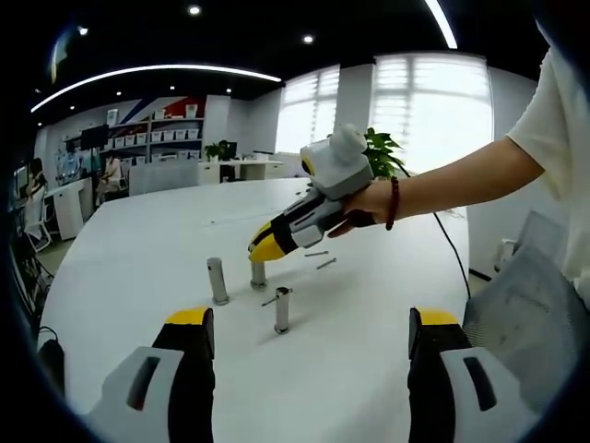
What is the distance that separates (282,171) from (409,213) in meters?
3.511

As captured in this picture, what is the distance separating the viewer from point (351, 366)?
0.163 m

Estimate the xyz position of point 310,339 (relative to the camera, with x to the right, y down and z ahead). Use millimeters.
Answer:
(2, 132, 199)

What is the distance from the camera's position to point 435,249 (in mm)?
463

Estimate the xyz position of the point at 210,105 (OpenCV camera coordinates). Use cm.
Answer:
(-277.3, -336.5, 425.4)

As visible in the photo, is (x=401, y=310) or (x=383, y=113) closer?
(x=401, y=310)

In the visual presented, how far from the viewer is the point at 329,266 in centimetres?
35.6

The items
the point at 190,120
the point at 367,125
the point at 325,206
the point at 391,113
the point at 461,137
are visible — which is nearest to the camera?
the point at 325,206

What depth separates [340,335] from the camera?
0.677 feet

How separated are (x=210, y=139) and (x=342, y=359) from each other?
18.820 feet

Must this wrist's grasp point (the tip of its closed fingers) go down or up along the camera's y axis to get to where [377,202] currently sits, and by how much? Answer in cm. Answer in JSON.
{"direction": "up", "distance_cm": 8.4}

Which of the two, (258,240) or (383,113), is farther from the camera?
(383,113)

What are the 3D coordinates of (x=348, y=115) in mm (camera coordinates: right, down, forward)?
(620, -1715, 2694)

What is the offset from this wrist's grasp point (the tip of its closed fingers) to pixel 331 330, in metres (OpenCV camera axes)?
(0.024, 0.071, 0.097)

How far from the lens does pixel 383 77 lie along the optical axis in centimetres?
213.6

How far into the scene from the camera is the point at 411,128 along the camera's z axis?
2075mm

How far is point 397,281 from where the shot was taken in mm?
321

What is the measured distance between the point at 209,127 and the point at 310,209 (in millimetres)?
5660

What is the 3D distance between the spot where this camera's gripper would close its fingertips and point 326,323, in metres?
0.129

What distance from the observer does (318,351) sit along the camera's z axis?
18.3 centimetres

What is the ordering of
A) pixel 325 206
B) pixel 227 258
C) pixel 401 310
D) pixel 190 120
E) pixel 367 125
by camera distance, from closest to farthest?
pixel 325 206 < pixel 401 310 < pixel 227 258 < pixel 367 125 < pixel 190 120

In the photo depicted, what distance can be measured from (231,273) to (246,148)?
19.421 feet

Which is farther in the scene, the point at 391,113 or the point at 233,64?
the point at 233,64

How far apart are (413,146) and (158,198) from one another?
2642mm

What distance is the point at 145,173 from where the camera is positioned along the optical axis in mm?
746

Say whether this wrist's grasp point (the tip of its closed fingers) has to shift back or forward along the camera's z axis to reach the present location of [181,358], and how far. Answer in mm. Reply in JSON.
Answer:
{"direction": "back", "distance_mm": 66}

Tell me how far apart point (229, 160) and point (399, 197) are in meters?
3.779
